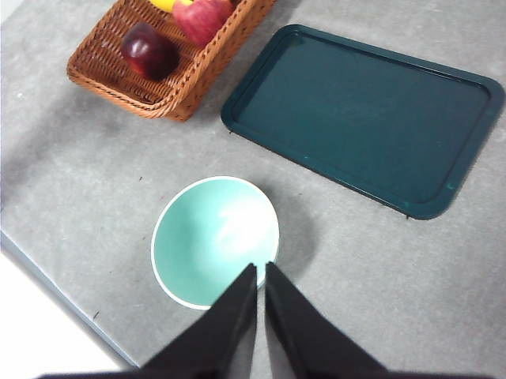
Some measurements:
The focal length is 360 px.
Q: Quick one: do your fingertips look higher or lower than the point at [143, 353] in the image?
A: Higher
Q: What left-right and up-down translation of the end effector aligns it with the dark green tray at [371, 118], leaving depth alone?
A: 11.9 centimeters to the right, 0.5 centimeters up
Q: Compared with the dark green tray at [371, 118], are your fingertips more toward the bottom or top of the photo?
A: Bottom
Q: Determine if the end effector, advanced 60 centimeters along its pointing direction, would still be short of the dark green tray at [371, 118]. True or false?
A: False
